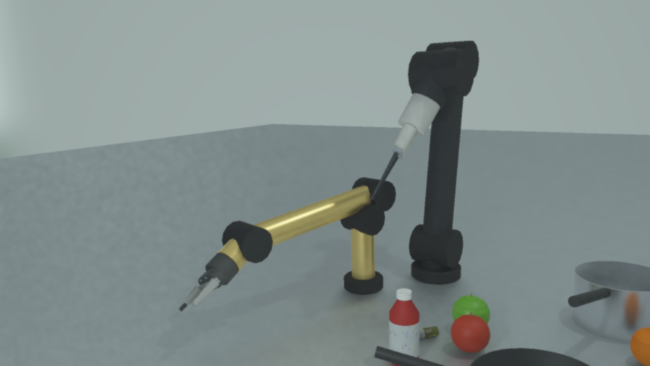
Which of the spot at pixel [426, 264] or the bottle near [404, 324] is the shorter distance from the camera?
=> the bottle near [404, 324]
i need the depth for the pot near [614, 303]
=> around 1.15 m
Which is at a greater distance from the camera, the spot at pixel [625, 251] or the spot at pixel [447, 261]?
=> the spot at pixel [625, 251]
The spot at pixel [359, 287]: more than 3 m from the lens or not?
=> no
